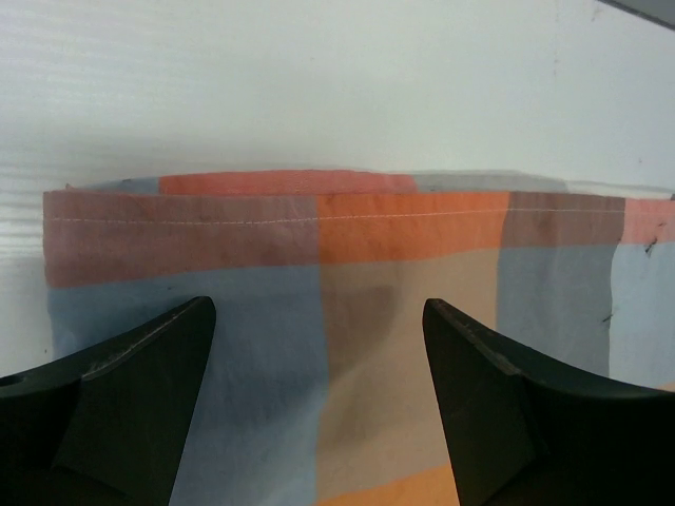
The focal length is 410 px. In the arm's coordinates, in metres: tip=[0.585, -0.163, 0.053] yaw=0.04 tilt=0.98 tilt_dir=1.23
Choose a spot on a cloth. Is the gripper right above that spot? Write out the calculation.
Cloth: pixel (320, 266)
Spot straight below the gripper: (297, 301)
Offset right in the image ≈ 0.010 m
Offset up in the image ≈ 0.015 m
Image right, in the arm's axes = (cos(yaw), sin(yaw)) = (cos(0.04), sin(0.04)) = (0.999, 0.040)
Image up, in the arm's axes = (-sin(yaw), cos(yaw)) = (-0.040, 0.999)
Move = offset right × image right + offset up × image up = 0.010 × (0.999, 0.040) + 0.015 × (-0.040, 0.999) = (0.009, 0.015) m
New position = tip + move = (0.585, -0.163) + (0.009, 0.015) = (0.594, -0.148) m
Length of the move = √(0.009² + 0.015²) = 0.017 m
Lined up (within 0.02 m)? 0.017 < 0.02, so yes
